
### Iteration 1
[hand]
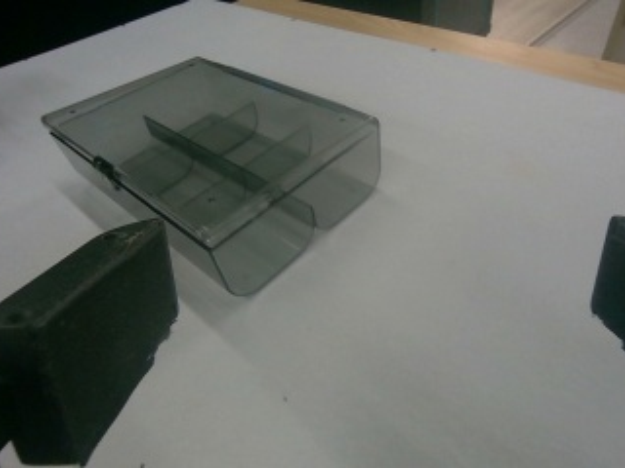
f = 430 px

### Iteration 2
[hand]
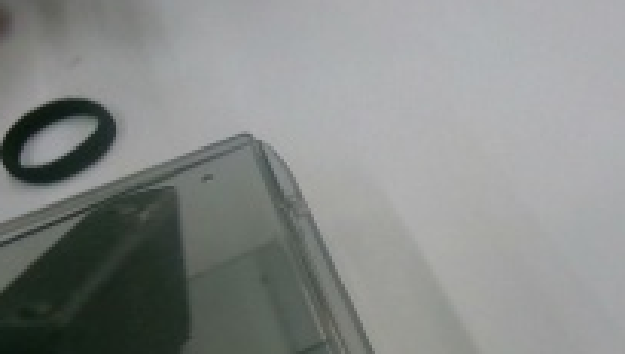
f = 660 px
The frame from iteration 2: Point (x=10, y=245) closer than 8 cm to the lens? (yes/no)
No
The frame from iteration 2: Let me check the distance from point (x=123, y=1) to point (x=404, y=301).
About 23.0 cm.

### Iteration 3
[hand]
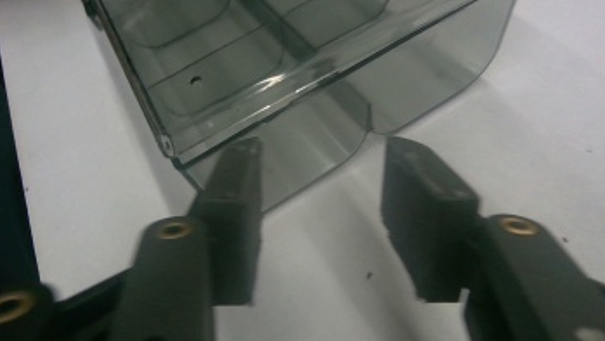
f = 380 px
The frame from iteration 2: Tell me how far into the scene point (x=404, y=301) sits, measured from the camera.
The depth is 20.0 cm.

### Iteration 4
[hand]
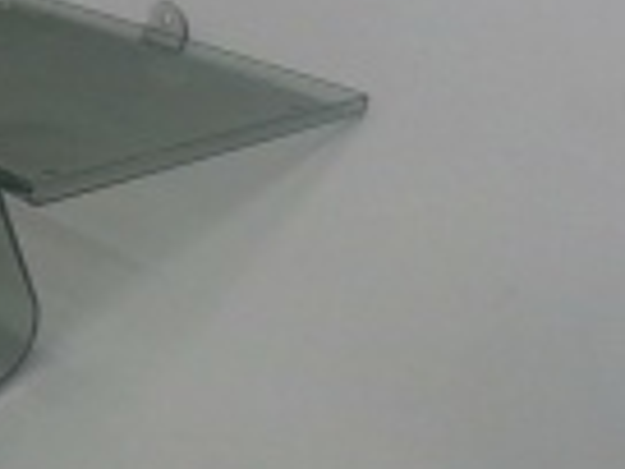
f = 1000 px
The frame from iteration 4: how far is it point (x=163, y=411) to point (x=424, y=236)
Best guess: 8.3 cm.
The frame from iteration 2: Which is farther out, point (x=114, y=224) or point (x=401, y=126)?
Point (x=401, y=126) is deeper.
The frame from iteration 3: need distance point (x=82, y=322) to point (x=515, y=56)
17.4 cm or so.
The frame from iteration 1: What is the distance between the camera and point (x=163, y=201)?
Maybe 22.2 cm.
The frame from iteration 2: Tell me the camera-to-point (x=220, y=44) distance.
Close to 30.9 cm.
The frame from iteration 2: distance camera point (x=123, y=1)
35.0 cm from the camera.
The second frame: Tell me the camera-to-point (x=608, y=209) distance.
Approximately 20.3 cm.
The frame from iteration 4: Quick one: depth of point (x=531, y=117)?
The camera is 29.8 cm from point (x=531, y=117).
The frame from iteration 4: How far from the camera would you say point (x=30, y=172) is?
Its depth is about 29.7 cm.
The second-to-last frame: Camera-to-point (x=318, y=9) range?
19.2 cm.
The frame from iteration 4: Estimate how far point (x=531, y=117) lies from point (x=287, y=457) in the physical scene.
The distance is about 14.2 cm.
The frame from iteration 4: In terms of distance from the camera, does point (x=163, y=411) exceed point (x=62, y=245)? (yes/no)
No
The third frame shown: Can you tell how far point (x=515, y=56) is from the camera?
Roughly 15.7 cm.
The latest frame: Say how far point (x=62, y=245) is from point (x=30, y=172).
4.0 cm
